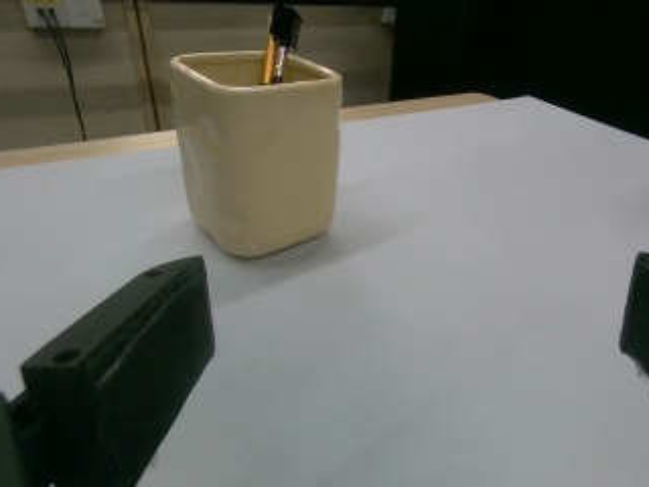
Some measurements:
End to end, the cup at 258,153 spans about 0.136 m.
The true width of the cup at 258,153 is 0.095 m.
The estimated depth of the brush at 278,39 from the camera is 0.292 m.
